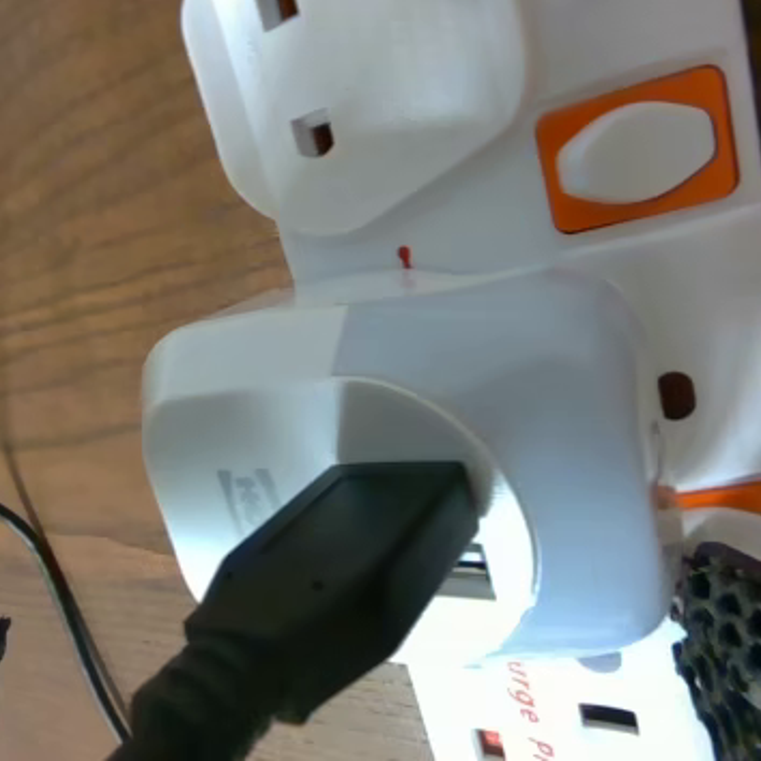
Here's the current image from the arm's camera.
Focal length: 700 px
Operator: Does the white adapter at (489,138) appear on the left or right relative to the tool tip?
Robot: Right!
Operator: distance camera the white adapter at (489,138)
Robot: 87mm from the camera.
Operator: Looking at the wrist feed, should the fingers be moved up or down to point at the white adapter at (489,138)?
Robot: Up, in the camera frame.
